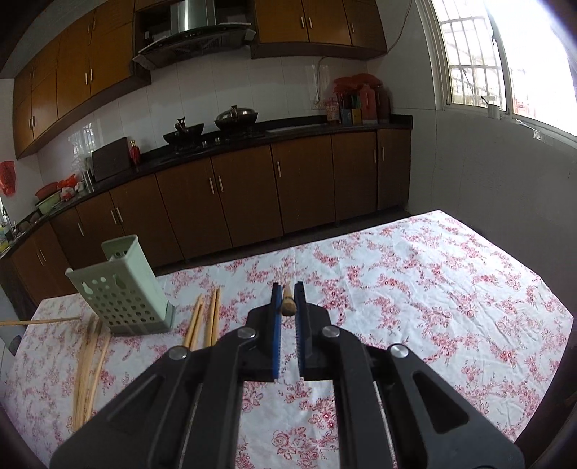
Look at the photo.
Straight-line distance, the surface at (x=215, y=126) to the surface at (x=275, y=272)? Give it in mm.
=> 1665 millimetres
Camera-to-surface at (x=323, y=242) range? Give it in mm.
=> 452 millimetres
Seen from the camera, which is farther off, the surface at (x=463, y=325) or the surface at (x=453, y=264)?
=> The surface at (x=453, y=264)
